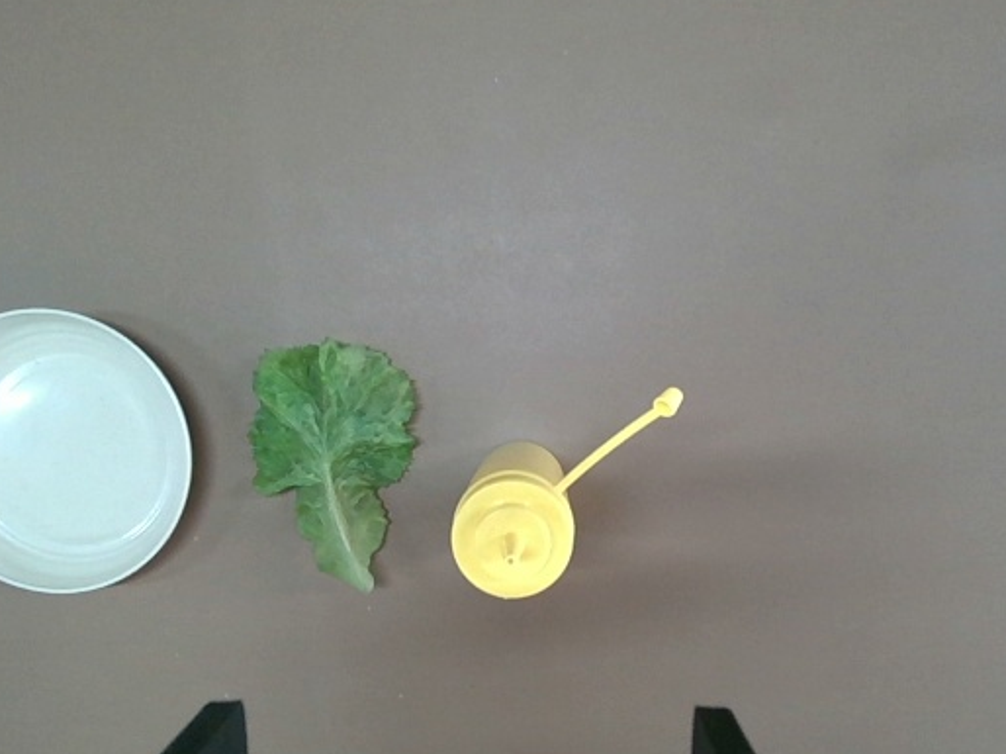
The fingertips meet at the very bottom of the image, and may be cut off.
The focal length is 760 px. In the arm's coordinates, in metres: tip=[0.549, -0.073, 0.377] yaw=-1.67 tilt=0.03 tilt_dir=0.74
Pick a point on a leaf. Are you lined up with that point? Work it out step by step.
Leaf: at (333, 441)
Spot straight below the gripper: (511, 532)
Offset right in the image ~ -0.128 m
Offset up in the image ~ 0.032 m
Image right, in the arm's axes = (cos(yaw), sin(yaw)) = (cos(-1.67), sin(-1.67)) = (-0.099, -0.995)
Image up, in the arm's axes = (-sin(yaw), cos(yaw)) = (0.995, -0.099)
Move = offset right * image right + offset up * image up = -0.128 * (-0.099, -0.995) + 0.032 * (0.995, -0.099) = (0.045, 0.124) m
Goal = tip + move = (0.549, -0.073) + (0.045, 0.124) = (0.594, 0.051) m
Distance to move = sqrt(0.045**2 + 0.124**2) = 0.132 m
Lined up (within 0.02 m)? 0.132 >= 0.02, so no
